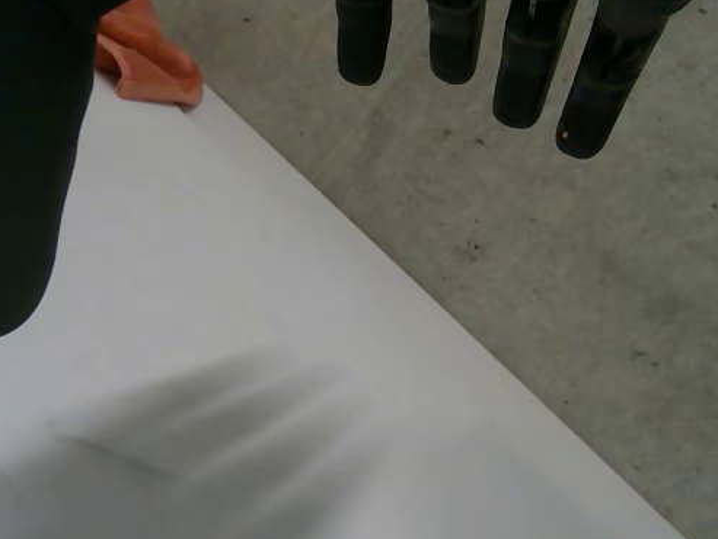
Depth estimate for point (232, 482), please.
[1] 4.2 inches [2] 2.0 inches [3] 8.9 inches [4] 18.7 inches
Answer: [3] 8.9 inches
Point (661, 92) is how far from the camera?
[1] 40.5 inches [2] 22.9 inches [3] 12.9 inches
Answer: [2] 22.9 inches
I'd like to know how much farther point (469, 500) is than point (265, 445) from where the camera is.
[1] 3.2 inches [2] 0.9 inches [3] 1.7 inches
Answer: [1] 3.2 inches
